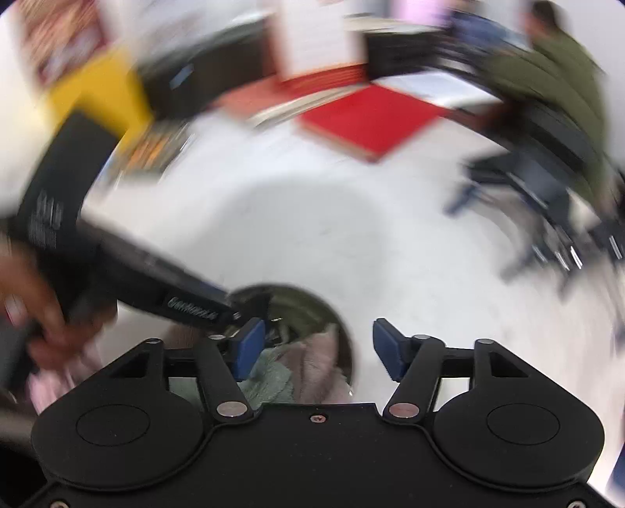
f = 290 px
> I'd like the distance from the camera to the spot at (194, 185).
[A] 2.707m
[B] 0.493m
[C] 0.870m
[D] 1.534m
[B]
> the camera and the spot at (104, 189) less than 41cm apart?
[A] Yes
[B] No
[B]
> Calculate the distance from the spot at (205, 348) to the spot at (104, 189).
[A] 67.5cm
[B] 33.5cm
[A]
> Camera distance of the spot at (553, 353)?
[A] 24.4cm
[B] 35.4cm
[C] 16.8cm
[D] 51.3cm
[A]
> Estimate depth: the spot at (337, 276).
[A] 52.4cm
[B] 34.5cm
[B]
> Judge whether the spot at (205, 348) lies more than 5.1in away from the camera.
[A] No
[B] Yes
[A]
